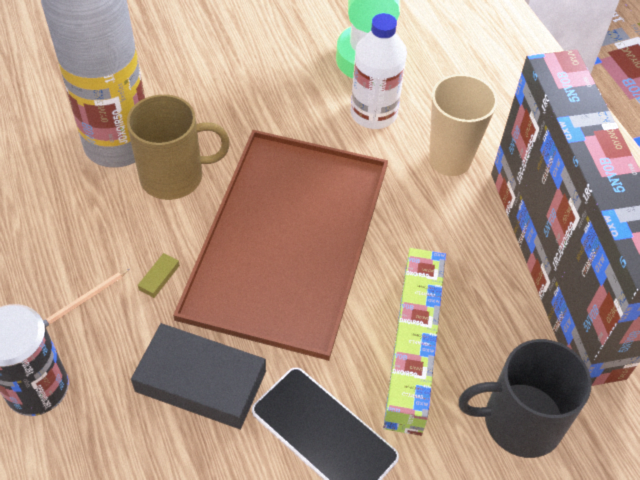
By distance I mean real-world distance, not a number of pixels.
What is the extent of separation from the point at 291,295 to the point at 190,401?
0.176m

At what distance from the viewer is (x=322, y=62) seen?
1.218 metres

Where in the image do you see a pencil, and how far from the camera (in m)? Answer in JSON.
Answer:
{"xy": [84, 298], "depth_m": 0.983}

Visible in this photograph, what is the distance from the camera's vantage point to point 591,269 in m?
0.865

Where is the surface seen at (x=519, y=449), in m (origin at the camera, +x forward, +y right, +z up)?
(0.886, 0.201, -0.211)

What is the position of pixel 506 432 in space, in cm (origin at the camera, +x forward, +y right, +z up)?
(87.6, 18.6, -19.2)

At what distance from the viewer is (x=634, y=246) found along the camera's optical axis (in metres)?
0.806

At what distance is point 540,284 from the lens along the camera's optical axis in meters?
1.001

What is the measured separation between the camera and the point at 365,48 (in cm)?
106.2

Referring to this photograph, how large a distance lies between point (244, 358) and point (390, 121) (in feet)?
1.313

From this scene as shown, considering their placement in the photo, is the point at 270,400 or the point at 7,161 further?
the point at 7,161

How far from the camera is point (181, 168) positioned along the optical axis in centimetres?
103.4

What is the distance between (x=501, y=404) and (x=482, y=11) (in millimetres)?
658

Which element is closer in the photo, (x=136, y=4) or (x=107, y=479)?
(x=107, y=479)

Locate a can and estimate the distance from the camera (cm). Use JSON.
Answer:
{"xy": [29, 363], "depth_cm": 82.5}

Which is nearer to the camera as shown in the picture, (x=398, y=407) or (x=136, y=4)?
(x=398, y=407)

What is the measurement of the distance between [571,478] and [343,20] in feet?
2.326

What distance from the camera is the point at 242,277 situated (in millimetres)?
1009

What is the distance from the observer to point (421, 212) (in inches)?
42.30
